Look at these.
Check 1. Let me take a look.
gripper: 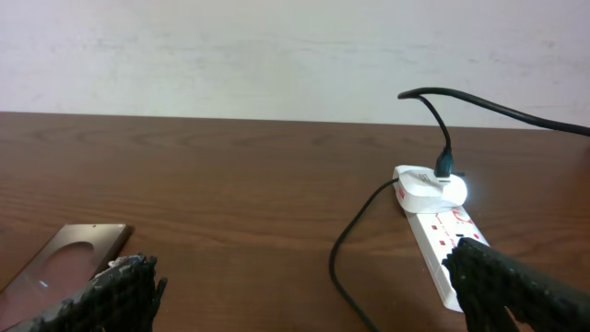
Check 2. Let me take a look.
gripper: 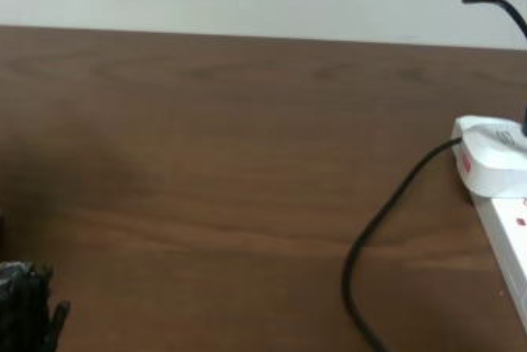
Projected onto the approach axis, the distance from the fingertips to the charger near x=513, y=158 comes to 222 millimetres.
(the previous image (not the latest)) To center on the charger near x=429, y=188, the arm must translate right.
